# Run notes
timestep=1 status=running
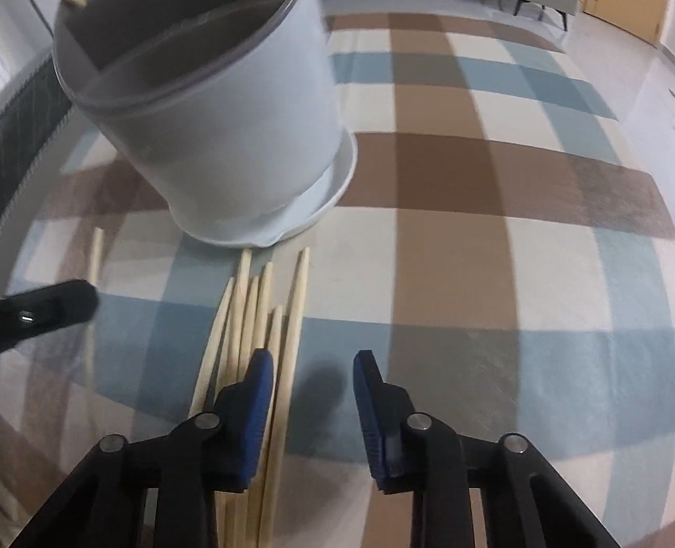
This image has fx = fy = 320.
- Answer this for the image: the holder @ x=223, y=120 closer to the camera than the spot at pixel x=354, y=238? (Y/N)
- Y.
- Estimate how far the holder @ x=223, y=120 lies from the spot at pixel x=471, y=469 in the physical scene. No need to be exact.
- 5 in.
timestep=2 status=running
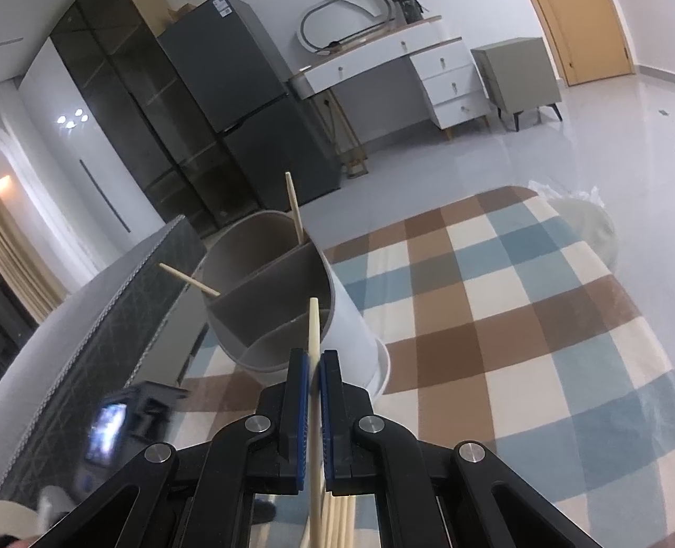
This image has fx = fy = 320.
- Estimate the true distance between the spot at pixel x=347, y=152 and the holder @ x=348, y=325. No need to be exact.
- 81 in.
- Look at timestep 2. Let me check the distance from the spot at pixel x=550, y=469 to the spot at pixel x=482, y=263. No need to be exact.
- 10 in.
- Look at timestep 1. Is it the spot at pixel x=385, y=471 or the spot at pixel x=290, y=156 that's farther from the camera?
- The spot at pixel x=290, y=156.
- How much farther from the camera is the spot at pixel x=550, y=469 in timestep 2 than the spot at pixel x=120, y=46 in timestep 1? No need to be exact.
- 3 in.
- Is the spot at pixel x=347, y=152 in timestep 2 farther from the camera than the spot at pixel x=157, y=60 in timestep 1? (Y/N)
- Y.
